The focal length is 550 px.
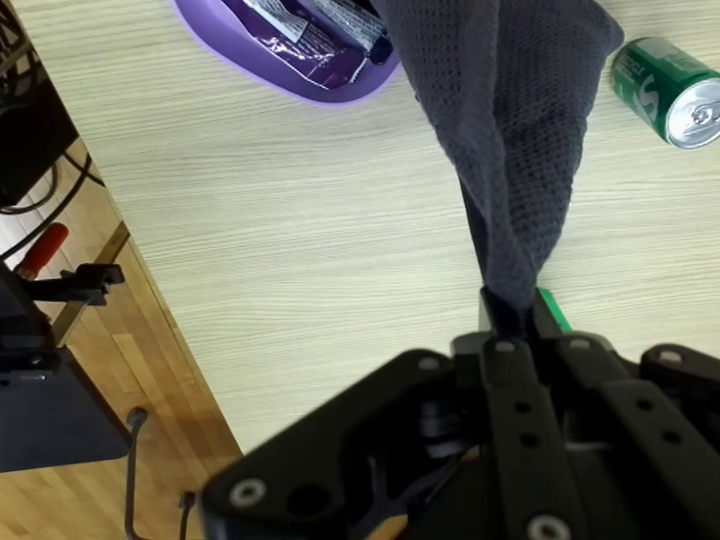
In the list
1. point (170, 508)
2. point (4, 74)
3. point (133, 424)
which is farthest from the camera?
point (170, 508)

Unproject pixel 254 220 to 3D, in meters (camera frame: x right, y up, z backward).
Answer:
(-0.104, 0.050, -0.558)

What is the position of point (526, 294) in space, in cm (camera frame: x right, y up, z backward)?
(4.7, -0.7, -15.0)

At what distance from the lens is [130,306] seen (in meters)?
1.660

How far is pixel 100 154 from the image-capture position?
1.695 feet

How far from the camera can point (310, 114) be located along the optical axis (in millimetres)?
488

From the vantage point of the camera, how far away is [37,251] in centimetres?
61.9

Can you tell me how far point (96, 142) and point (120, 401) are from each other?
163.2 cm

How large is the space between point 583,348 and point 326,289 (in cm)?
50.1

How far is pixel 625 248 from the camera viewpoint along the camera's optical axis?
22.72 inches

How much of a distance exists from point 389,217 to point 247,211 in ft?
0.459

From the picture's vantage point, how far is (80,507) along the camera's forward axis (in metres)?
2.358

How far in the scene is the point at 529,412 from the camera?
0.305ft

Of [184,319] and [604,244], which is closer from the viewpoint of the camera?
[604,244]

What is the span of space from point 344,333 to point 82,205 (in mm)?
1054

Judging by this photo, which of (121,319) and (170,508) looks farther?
(170,508)

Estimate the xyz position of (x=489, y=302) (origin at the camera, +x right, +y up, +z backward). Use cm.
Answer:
(3.7, -0.9, -15.3)

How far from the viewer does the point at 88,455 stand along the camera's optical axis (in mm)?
653

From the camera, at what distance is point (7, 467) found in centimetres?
66.6

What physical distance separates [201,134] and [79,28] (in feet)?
0.382

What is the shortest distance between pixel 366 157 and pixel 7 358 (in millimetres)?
362

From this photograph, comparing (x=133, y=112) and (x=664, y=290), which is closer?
(x=133, y=112)

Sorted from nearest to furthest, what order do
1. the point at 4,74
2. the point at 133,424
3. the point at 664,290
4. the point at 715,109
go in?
the point at 715,109 < the point at 4,74 < the point at 664,290 < the point at 133,424
